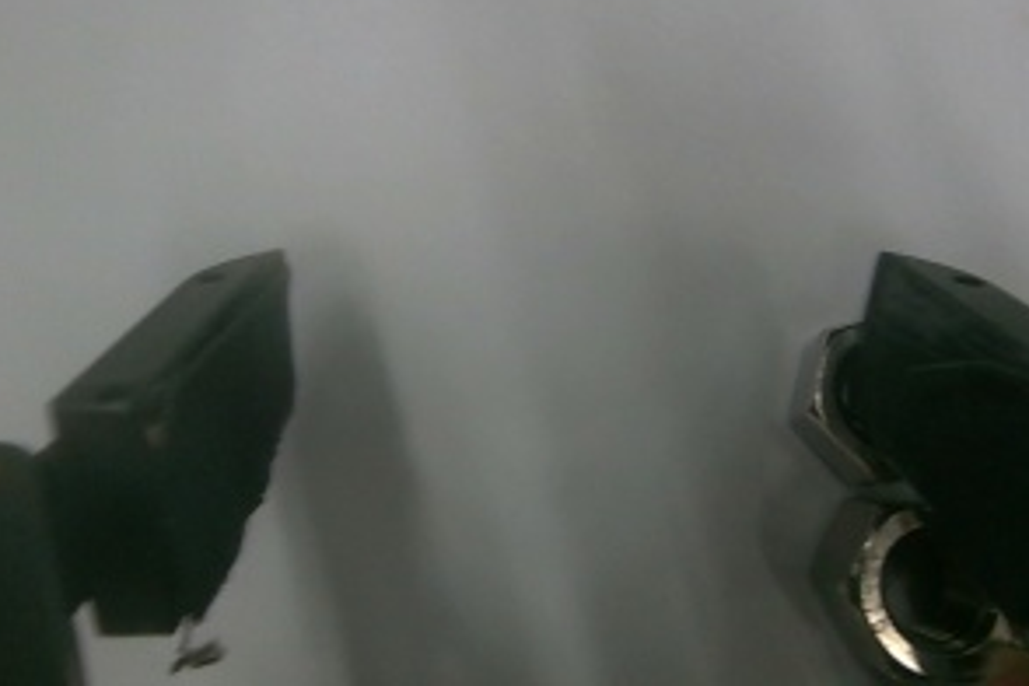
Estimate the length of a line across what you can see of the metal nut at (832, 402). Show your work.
Actual size ~ 2.1 cm
Edges: (816, 337), (852, 483)
Size in the image = sqrt((852 - 816)**2 + (483 - 337)**2) = 150 px
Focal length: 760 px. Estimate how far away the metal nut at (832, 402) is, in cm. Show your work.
Depth = focal length * actual size / size in the image = 760 * 2.1 / 150 = 10.6 cm
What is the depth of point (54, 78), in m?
0.13
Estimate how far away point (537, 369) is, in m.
0.12
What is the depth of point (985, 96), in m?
0.12
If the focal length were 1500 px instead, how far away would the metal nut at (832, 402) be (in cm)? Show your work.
Depth = focal length * actual size / size in the image = 1500 * 2.1 / 150 = 21.0 cm
